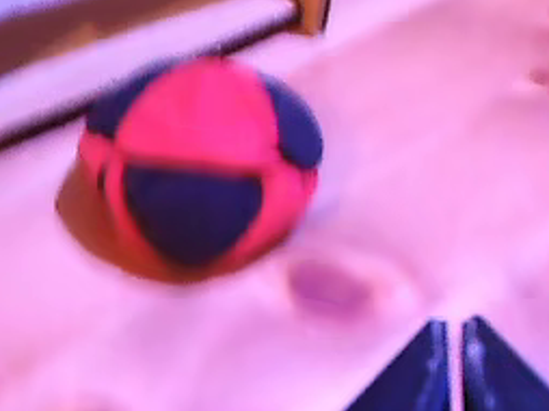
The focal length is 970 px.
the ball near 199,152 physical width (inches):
2.3
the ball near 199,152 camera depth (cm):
24.6
